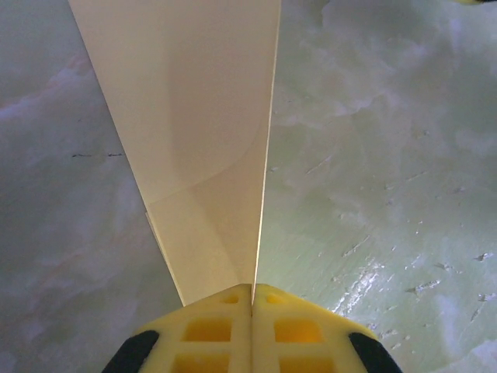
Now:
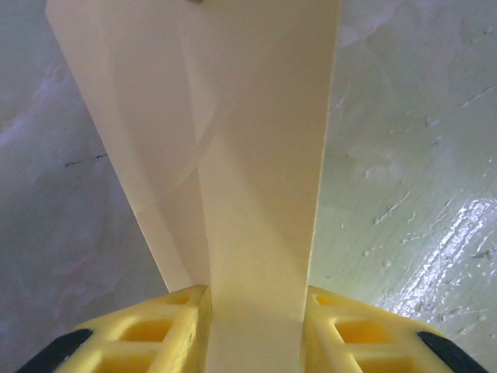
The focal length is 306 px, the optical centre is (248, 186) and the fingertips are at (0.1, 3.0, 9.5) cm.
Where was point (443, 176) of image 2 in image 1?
[392, 228]
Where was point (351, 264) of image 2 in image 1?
[322, 286]
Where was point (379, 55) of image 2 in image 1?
[359, 129]
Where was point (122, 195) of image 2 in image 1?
[131, 195]
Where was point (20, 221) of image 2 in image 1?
[6, 202]
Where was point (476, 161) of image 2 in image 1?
[413, 221]
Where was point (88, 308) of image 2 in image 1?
[73, 302]
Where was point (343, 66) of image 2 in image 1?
[334, 131]
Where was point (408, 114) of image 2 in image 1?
[373, 177]
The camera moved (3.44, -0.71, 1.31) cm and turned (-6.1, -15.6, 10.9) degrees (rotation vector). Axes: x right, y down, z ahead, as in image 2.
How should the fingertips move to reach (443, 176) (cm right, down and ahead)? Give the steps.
Match in image 1: (392, 228)
Lens distortion: small
Without the rotation = (392, 228) rotated by (6.1, 15.6, -10.9) degrees = (514, 158)
Shift in x = 514 - 443 = 71 px
Pixels from centre = 514 - 248 = 266 px
Depth = (focal length * move right - pixels from centre * move ahead) / shift = (306 * 3.44 - 266 * 1.31) / 71 = (1052.64 - 348.46) / 71 = 704.18 / 71 = 9.9 cm
Right of the camera = (x - centre x) * depth / focal length = (443 - 248) * 9.9 / 306 = 6.3 cm
Down from the camera = (y - centre y) * depth / focal length = (176 - 186) * 9.9 / 306 = -0.3 cm
From the fingertips = (right, down, depth) - fingertips = (6.3, -0.3, 9.9) - (0.1, 3.0, 9.5) = (6.2, -3.3, 0.4) cm
Would closing now pinch that exact spot? no
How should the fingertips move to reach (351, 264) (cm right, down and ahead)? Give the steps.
Match in image 1: (322, 286)
Lens distortion: small
Without the rotation = (322, 286) rotated by (6.1, 15.6, -10.9) degrees = (432, 235)
Shift in x = 432 - 351 = 81 px
Pixels from centre = 432 - 248 = 184 px
Depth = (focal length * move right - pixels from centre * move ahead) / shift = (306 * 3.44 - 184 * 1.31) / 81 = (1052.64 - 241.04) / 81 = 811.6 / 81 = 10.0 cm
Right of the camera = (x - centre x) * depth / focal length = (351 - 248) * 10.0 / 306 = 3.4 cm
Down from the camera = (y - centre y) * depth / focal length = (264 - 186) * 10.0 / 306 = 2.5 cm
From the fingertips = (right, down, depth) - fingertips = (3.4, 2.5, 10.0) - (0.1, 3.0, 9.5) = (3.3, -0.5, 0.5) cm
Would closing now pinch that exact spot? maybe
